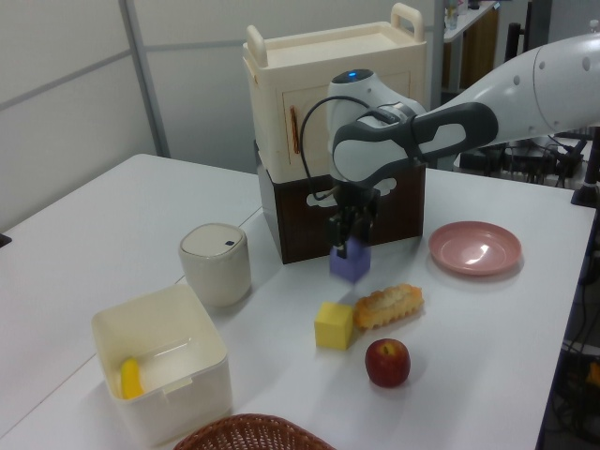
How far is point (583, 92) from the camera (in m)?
0.65
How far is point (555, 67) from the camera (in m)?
0.66
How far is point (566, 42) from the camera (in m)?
0.67
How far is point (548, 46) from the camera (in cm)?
69.0
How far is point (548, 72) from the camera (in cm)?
66.7
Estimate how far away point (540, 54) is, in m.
0.69
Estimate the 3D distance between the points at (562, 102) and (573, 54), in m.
0.05
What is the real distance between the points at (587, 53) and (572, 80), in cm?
3.1
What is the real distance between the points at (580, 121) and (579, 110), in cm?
2.0
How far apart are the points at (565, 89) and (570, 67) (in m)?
0.02
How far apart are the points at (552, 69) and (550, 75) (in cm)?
0.7
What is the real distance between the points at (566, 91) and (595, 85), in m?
0.03
